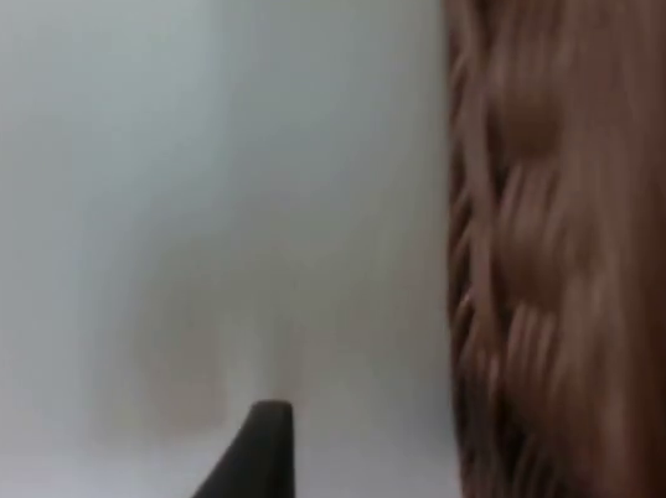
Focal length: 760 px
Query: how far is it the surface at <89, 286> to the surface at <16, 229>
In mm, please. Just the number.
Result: 14
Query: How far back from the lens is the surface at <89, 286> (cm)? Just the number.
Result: 12.3
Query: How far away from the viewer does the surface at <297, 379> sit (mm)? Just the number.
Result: 143
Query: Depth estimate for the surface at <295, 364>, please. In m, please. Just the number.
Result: 0.142
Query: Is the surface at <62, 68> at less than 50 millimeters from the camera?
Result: No.
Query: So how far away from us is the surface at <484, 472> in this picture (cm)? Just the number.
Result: 13.5
